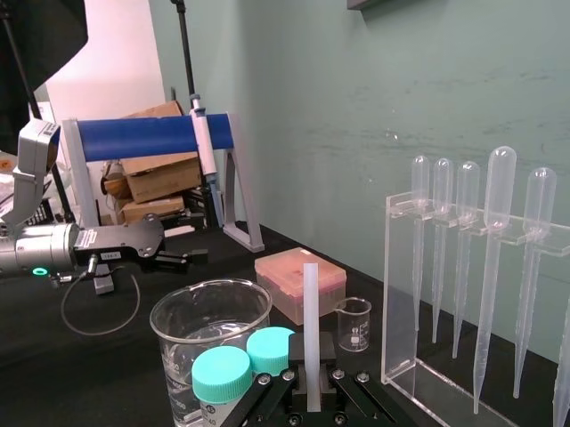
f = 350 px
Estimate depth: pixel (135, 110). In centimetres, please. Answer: Around 246.9 cm.
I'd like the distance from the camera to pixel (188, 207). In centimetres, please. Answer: About 194.1 cm from the camera.
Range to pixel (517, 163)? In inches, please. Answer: The depth is 23.3 in.
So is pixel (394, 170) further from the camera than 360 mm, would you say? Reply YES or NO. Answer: YES.
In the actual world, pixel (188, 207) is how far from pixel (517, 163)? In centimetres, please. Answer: 164.7 cm
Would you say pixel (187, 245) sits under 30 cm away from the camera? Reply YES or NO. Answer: NO.
